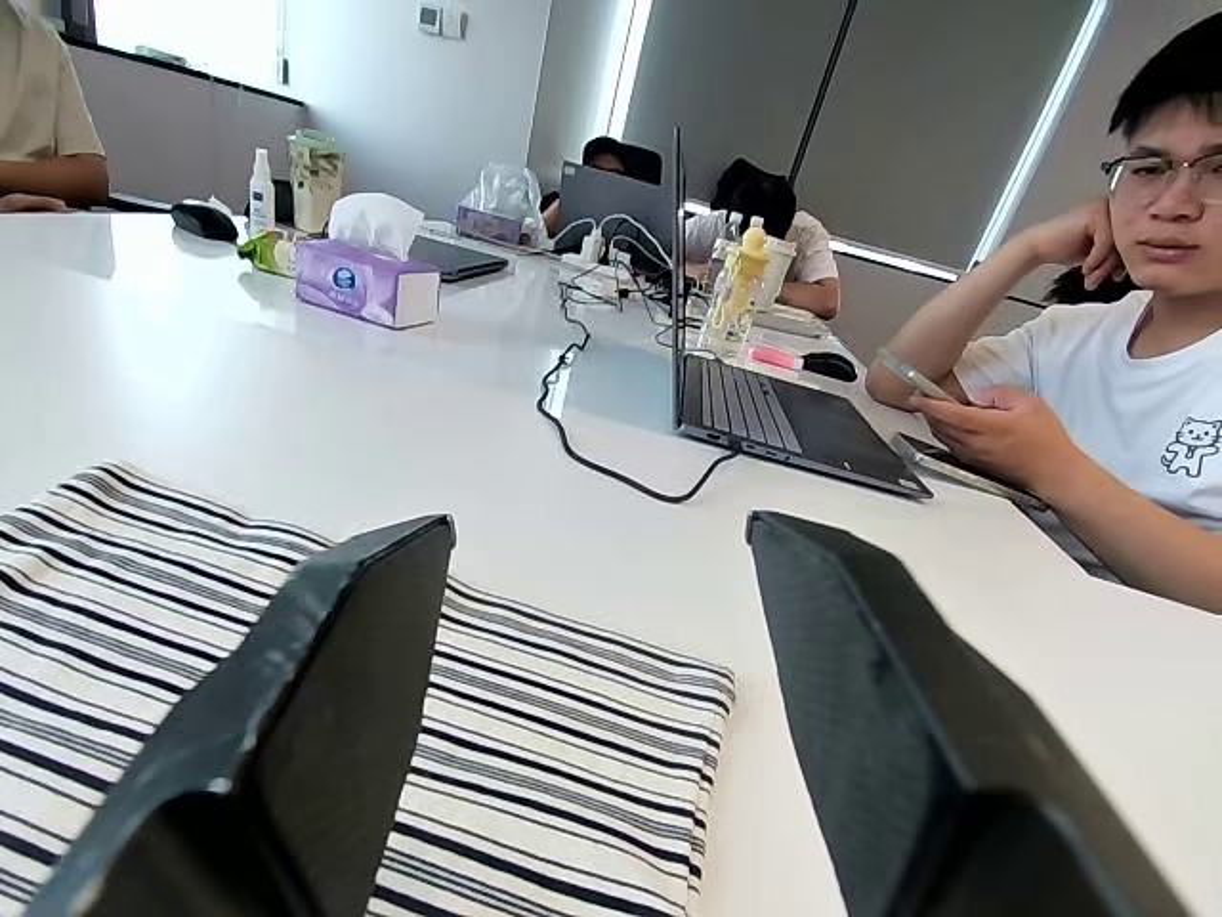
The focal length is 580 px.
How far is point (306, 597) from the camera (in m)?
0.067
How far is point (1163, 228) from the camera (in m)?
0.595
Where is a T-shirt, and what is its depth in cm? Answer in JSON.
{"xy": [44, 115], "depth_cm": 106.0}
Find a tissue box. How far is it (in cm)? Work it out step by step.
Position in the image: (363, 285)
Opposite edges: (357, 317), (374, 254)
Size in pixels = √((374 - 357)² + (317 - 254)²) = 65 px
Actual size ≈ 6.6 cm
Depth = focal length × actual size / size in pixels = 580 × 6.6 / 65 = 58.9 cm
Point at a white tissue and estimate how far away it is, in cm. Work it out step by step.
Position in the image: (379, 224)
Opposite edges: (332, 208), (416, 234)
Size in pixels = √((416 - 332)² + (234 - 208)²) = 88 px
Actual size ≈ 9.6 cm
Depth = focal length × actual size / size in pixels = 580 × 9.6 / 88 = 63.3 cm
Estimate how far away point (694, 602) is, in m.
0.314
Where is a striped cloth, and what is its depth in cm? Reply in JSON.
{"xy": [558, 791], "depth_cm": 19.6}
